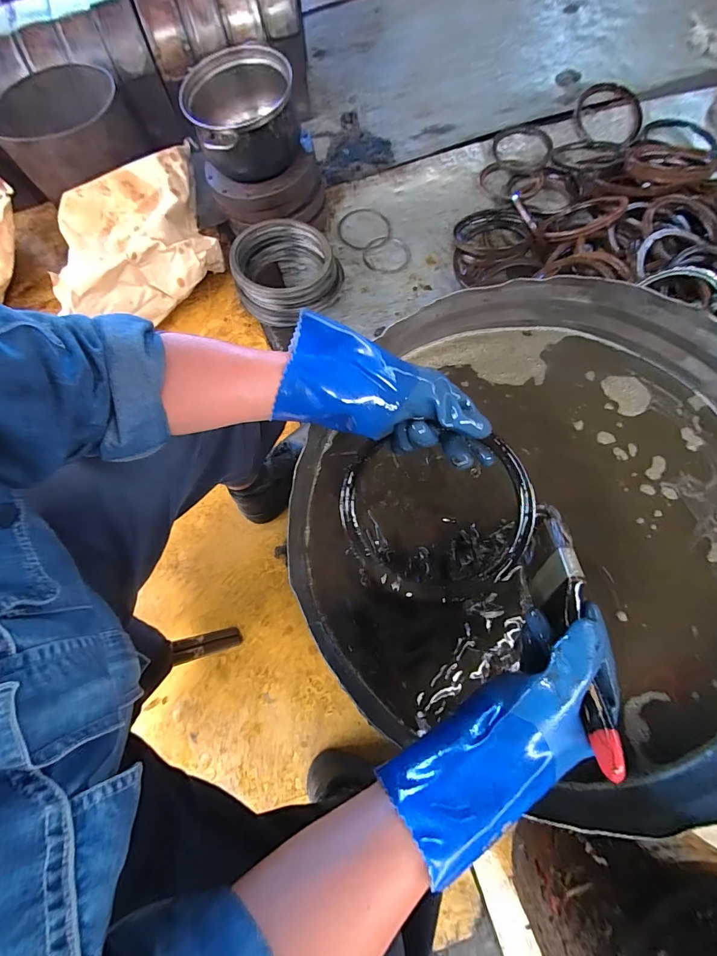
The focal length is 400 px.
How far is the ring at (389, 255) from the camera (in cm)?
98.3
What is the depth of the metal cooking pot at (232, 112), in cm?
84.7
